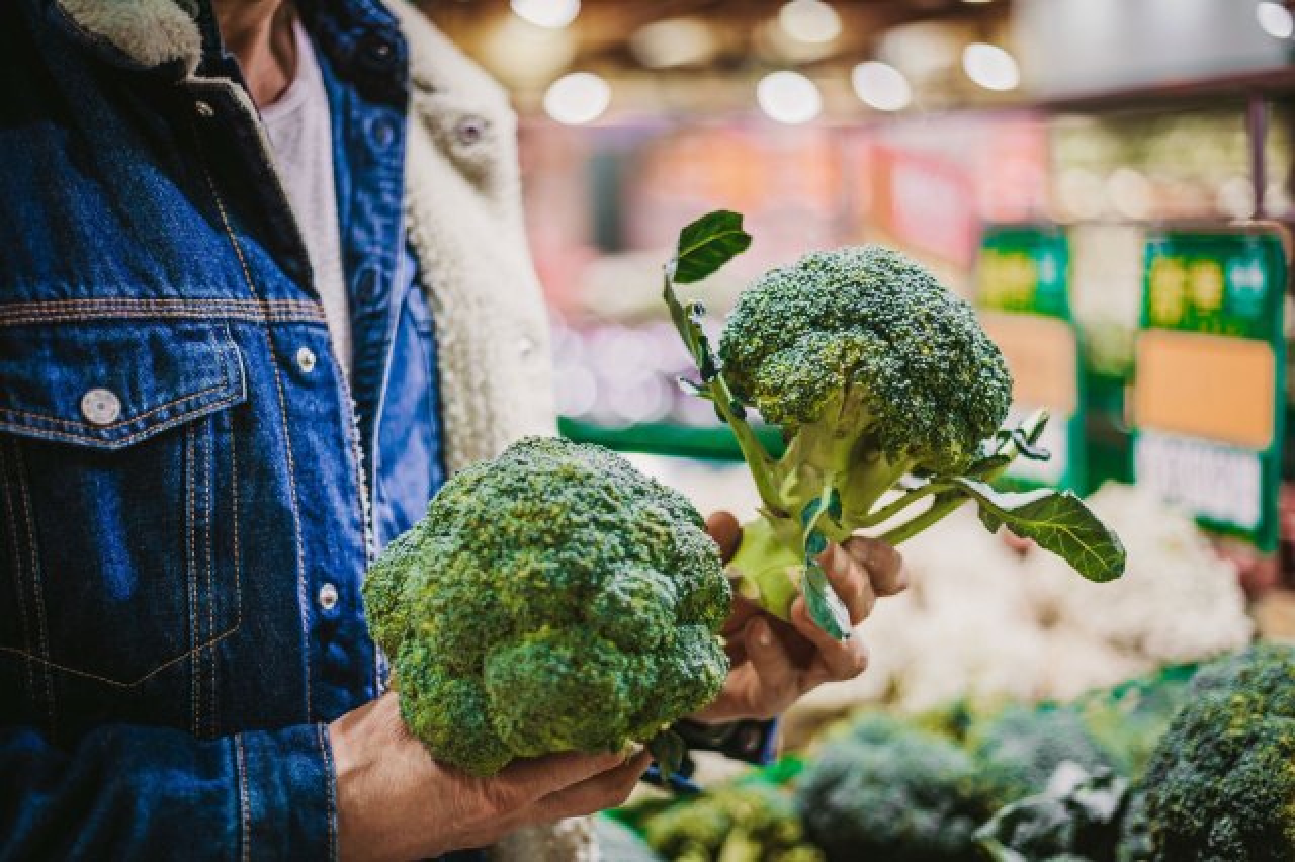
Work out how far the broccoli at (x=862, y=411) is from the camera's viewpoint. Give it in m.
0.783 m

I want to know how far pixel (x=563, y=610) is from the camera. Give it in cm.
71.5 cm

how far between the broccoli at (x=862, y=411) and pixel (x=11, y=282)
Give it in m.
0.373 m

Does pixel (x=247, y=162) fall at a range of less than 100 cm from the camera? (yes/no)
Yes

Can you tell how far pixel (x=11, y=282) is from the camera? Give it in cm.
75.2 cm

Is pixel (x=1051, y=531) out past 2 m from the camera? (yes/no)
No

